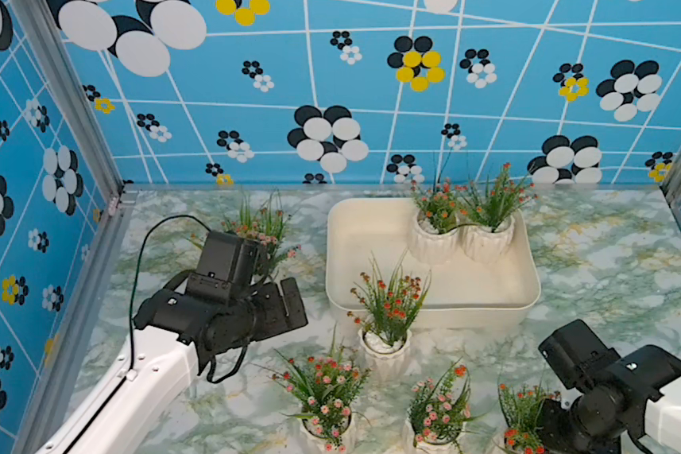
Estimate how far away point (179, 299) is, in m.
0.585
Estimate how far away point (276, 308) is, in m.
0.740
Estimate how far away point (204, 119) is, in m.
1.145
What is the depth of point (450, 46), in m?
1.027
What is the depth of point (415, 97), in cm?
110.2
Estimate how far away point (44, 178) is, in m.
1.017
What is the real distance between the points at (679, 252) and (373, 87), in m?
0.666
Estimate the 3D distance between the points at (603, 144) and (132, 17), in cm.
91.9
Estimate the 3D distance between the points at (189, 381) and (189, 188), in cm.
74.4
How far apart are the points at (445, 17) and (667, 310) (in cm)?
64.2
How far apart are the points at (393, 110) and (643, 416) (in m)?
0.734
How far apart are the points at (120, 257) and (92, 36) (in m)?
0.401
